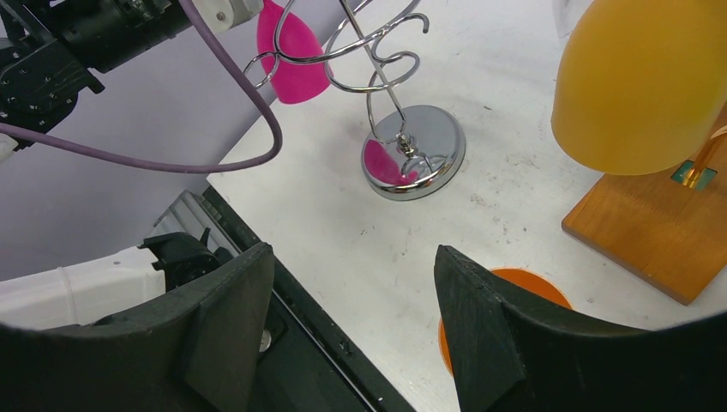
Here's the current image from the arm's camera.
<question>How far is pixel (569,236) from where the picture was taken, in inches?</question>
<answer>About 15.2 inches.</answer>
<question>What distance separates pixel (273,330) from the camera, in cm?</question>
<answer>About 49.0 centimetres.</answer>
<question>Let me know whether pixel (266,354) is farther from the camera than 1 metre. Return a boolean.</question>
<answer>False</answer>
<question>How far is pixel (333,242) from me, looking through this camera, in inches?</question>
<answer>About 20.4 inches.</answer>
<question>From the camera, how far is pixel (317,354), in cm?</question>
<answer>About 45.5 centimetres.</answer>
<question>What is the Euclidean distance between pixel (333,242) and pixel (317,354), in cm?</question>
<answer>About 14.6 centimetres.</answer>
